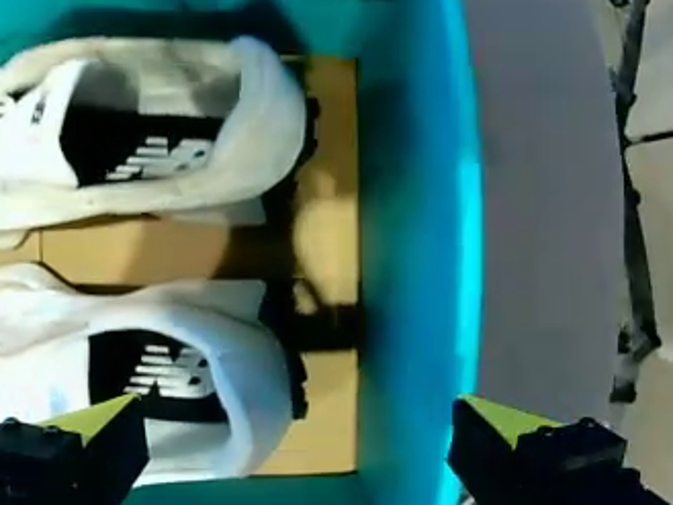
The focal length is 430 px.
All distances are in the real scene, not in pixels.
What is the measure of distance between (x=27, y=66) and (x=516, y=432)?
0.705ft

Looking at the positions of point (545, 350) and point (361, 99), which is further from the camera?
point (545, 350)

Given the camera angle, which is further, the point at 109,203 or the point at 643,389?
the point at 643,389

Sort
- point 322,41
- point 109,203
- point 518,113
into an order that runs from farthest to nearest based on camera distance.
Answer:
point 518,113, point 322,41, point 109,203

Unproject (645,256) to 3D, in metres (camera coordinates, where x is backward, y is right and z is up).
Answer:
(-1.137, 0.999, -0.022)

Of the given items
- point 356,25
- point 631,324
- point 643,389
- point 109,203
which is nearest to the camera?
point 109,203

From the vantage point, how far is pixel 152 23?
197 mm

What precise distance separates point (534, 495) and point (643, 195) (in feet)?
4.418

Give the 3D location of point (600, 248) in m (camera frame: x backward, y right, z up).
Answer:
(-0.315, 0.222, 0.002)

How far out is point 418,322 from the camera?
178 millimetres

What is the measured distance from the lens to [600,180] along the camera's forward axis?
0.313 m

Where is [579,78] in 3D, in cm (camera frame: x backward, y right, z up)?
(-30.5, 21.0, 14.4)

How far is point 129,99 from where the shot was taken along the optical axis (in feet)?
0.648

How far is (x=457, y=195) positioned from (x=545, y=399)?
25.7 centimetres

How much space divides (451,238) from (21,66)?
190mm

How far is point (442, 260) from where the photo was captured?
0.154m

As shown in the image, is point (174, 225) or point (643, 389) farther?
point (643, 389)

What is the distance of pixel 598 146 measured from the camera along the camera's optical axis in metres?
0.311

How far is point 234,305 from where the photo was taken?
223 millimetres

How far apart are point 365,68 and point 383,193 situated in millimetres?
83

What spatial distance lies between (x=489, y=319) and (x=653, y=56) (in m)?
1.363

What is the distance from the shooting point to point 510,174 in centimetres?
29.5

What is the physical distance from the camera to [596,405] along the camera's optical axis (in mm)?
325
